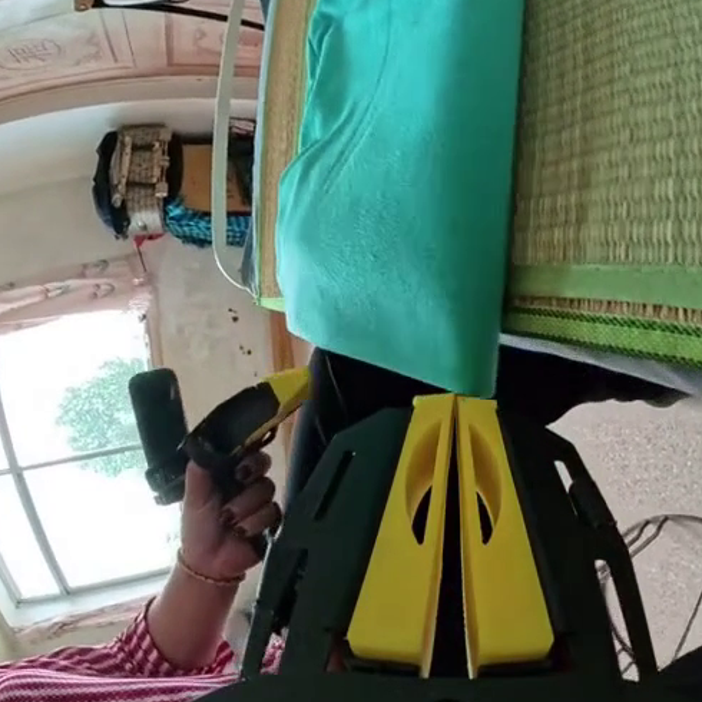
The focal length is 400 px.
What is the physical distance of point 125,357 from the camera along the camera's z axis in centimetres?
271.5

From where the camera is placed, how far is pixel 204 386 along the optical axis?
2.799 metres

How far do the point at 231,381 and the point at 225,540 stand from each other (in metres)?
2.677

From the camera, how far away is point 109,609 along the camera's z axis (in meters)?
2.681

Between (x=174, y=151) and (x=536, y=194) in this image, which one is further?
(x=174, y=151)

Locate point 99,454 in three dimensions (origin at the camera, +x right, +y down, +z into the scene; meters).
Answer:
(-1.990, 0.710, 2.764)

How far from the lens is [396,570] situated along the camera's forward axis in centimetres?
6.6

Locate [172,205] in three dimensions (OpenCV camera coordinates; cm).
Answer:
(-95.9, -77.4, 199.6)

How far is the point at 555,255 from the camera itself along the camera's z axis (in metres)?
0.142

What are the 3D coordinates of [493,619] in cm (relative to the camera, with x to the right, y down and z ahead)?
(2.2, 4.5, 5.4)

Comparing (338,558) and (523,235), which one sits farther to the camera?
(523,235)

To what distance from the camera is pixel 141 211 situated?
6.214ft

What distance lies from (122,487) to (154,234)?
191.3cm

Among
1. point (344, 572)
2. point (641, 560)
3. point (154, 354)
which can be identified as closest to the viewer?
point (344, 572)

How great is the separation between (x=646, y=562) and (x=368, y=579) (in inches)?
33.22

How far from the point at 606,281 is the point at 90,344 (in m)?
3.160

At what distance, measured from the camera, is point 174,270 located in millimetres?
2613

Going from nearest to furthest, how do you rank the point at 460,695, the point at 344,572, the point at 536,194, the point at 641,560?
1. the point at 460,695
2. the point at 344,572
3. the point at 536,194
4. the point at 641,560

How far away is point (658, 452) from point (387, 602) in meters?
0.752

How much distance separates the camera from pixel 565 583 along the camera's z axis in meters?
0.055

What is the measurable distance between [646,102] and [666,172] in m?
0.029

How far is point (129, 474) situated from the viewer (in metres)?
2.881

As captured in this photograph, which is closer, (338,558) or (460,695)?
(460,695)
